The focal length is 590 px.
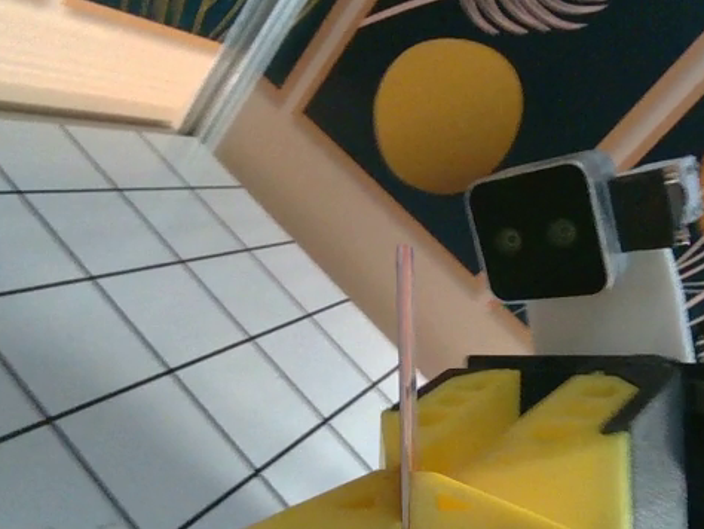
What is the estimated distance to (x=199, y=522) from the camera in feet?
1.194

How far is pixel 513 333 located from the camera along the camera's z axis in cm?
67.8

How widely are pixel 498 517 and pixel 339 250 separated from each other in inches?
27.26

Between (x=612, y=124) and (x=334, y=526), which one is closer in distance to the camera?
(x=334, y=526)

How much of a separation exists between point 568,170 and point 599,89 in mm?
514

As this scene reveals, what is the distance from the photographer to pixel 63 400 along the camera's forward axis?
374 millimetres

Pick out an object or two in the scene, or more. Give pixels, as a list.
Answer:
- card (404,360)

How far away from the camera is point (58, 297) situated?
1.426ft

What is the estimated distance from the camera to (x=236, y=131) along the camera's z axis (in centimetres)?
81.4

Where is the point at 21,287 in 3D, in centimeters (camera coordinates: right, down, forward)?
(-23.0, 1.7, 42.2)

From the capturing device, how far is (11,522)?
30.2 cm

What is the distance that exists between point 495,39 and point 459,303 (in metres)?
0.304

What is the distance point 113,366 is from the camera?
1.370 ft

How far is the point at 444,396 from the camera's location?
15.2cm

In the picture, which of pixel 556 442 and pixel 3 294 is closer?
pixel 556 442

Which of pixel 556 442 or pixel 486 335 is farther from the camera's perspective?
pixel 486 335

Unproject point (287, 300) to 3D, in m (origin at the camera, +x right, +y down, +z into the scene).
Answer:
(-0.066, 0.038, 0.616)

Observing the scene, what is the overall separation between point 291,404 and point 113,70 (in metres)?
0.425
